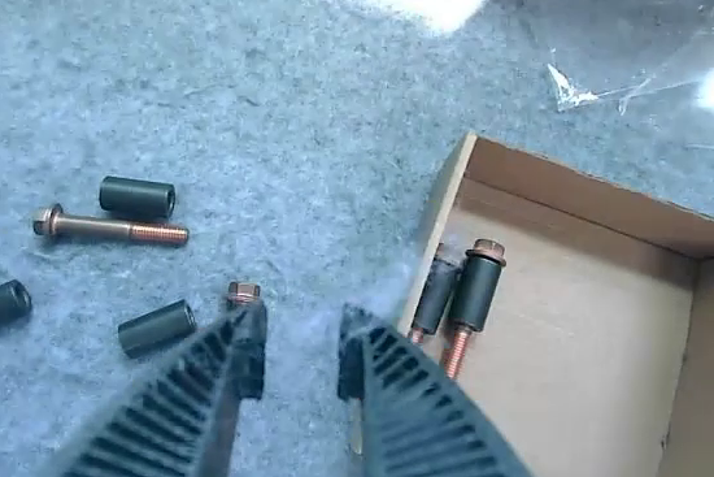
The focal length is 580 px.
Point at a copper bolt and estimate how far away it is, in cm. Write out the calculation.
Position in the image: (52, 220)
Opposite edges: (34, 218), (187, 230)
Size in the image = sqrt((187 - 34)^2 + (230 - 218)^2) = 153 px
Actual size ≈ 7.4 cm
Depth = focal length * actual size / size in the image = 580 * 7.4 / 153 = 28.1 cm
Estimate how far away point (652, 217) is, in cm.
28.4
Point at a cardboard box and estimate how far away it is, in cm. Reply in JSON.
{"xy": [588, 365], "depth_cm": 29.4}
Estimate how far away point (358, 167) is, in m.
0.319
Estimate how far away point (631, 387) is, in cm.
29.1
